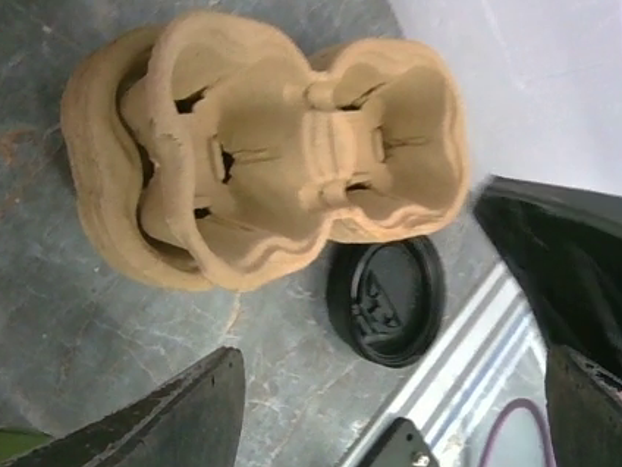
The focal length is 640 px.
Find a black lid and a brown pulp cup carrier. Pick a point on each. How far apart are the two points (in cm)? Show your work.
Black lid: at (388, 287), depth: about 42.4 cm
Brown pulp cup carrier: at (254, 150), depth: about 29.6 cm
Gap in the image plane: about 8.8 cm
Depth gap = 42.4 - 29.6 = 12.8 cm
Straight-line distance = sqrt(gap in the image plane^2 + depth gap^2) = sqrt(8.8^2 + 12.8^2) = 15.5 cm
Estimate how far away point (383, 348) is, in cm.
42.5
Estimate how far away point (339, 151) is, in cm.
30.8
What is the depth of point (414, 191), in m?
0.378
